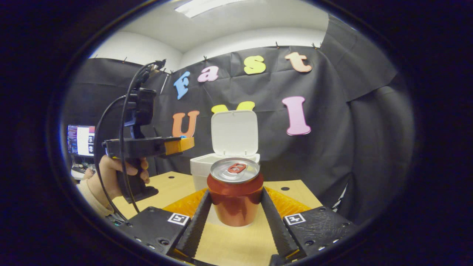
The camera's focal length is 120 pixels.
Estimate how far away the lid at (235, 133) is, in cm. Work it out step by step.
True size: about 19.5 cm
Opposite edges: (211, 133), (257, 133)
Size in pixels = 257 - 211 = 46 px
Depth = focal length * true size / size in pixels = 120 * 19.5 / 46 = 50.9 cm
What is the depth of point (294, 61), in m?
0.704
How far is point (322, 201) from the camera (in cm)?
58.8
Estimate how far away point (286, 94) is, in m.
0.751
